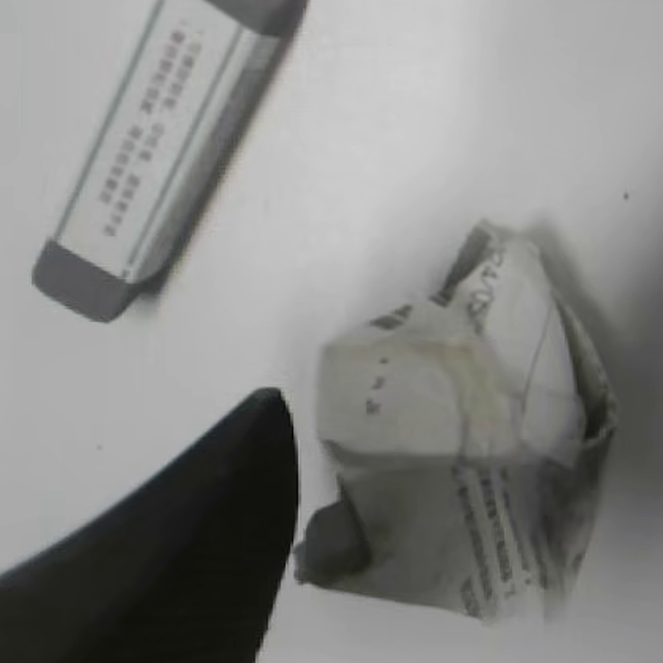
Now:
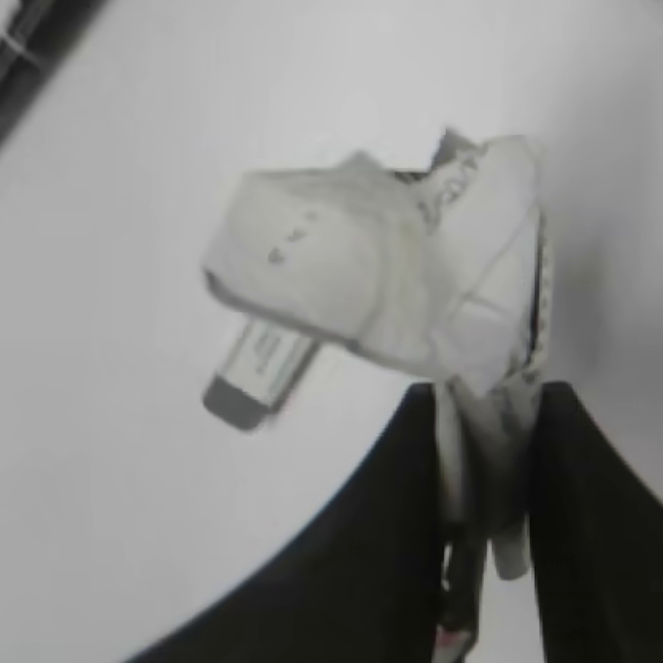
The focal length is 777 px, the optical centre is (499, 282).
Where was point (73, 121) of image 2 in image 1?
out of view
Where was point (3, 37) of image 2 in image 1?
out of view
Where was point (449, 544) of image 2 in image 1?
moved
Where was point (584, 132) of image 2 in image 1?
out of view
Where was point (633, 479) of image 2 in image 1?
on the gripper
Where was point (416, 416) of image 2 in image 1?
on the gripper
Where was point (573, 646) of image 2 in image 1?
on the gripper
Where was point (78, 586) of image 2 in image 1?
out of view
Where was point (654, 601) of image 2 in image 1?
on the gripper
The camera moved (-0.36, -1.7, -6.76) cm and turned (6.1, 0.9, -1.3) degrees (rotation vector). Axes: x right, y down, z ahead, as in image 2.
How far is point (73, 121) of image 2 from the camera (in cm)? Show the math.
In image 1: out of view, so can't triangulate
Estimated depth ≈ 18.6 cm
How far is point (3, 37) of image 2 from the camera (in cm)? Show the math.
In image 1: out of view, so can't triangulate
Estimated depth ≈ 17.4 cm
